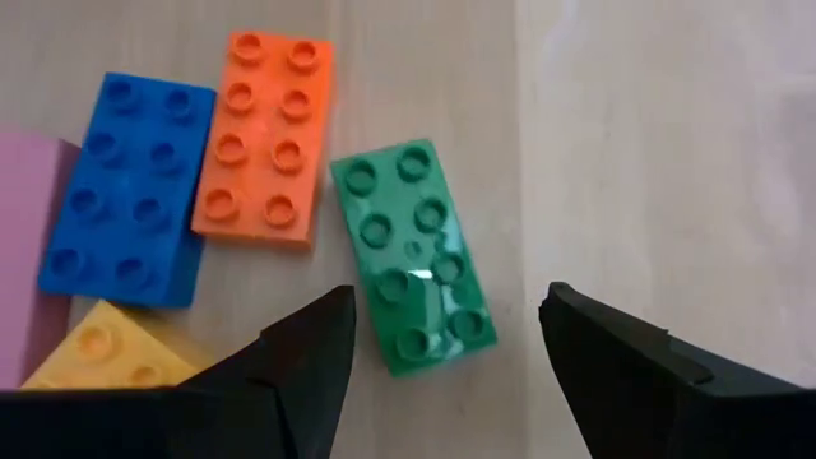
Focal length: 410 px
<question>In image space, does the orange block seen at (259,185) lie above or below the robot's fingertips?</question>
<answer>above</answer>
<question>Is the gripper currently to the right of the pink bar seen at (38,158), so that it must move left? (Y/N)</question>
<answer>Y</answer>
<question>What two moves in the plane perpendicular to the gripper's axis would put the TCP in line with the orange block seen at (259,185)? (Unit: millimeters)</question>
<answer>left: 52; up: 27</answer>
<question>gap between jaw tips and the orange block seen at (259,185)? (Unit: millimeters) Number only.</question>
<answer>62</answer>
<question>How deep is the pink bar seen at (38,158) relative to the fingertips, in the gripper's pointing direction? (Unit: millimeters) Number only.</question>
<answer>20</answer>
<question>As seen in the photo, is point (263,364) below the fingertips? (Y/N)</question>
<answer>Y</answer>
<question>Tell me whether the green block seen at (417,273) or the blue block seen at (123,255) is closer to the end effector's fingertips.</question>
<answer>green block</answer>
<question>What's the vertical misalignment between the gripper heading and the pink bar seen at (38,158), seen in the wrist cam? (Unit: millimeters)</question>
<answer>up: 35</answer>
